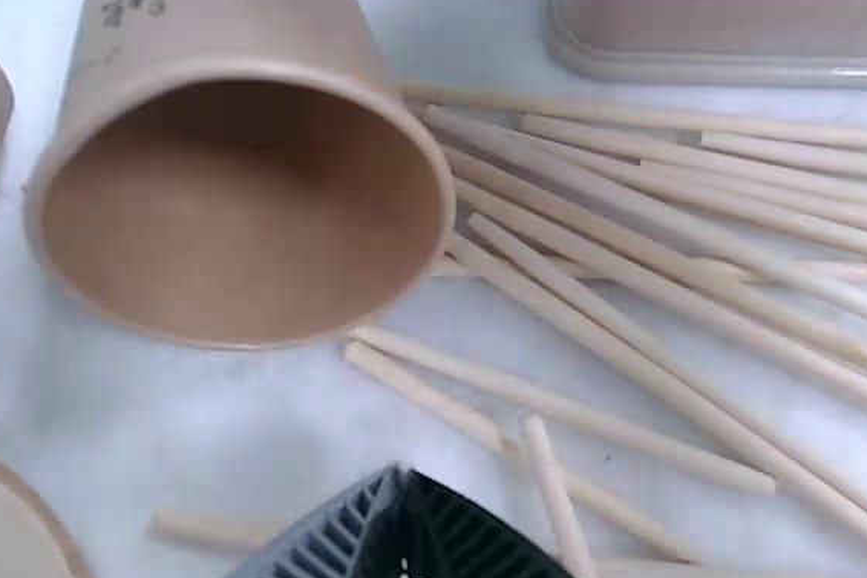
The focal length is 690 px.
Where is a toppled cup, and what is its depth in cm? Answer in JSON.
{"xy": [247, 209], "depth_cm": 15.3}
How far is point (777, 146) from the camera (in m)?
0.158
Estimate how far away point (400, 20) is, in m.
0.174
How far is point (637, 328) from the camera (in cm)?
15.0
